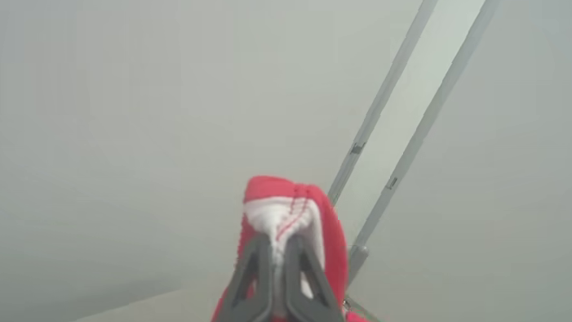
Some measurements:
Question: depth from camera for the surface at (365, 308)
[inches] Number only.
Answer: 40.5

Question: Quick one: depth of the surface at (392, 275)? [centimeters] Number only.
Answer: 99.6

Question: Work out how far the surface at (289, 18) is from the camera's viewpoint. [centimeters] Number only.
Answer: 71.5

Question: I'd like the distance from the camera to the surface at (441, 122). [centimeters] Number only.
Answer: 95.1

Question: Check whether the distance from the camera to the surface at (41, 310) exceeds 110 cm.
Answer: No

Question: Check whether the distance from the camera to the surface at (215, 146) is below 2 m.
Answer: Yes

